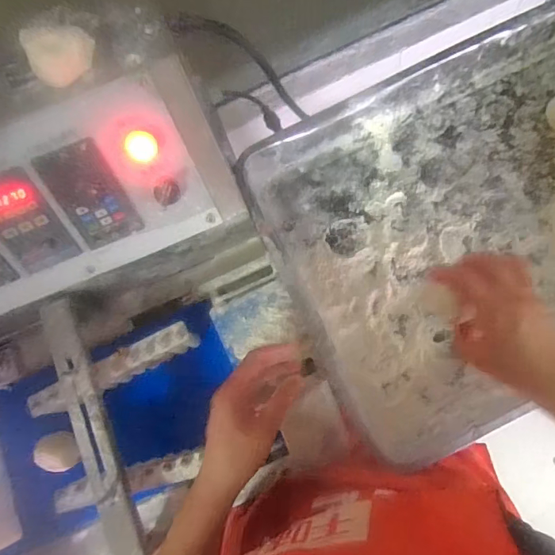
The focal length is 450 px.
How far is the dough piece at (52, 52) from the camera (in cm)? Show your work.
Opposite edges: (19, 42), (95, 42)
Physical size ≈ 6.4 cm
Apparent size = 95 − 19 = 76 px
Distance = focal length × physical size / apparent size = 450 × 6.4 / 76 = 37.9 cm
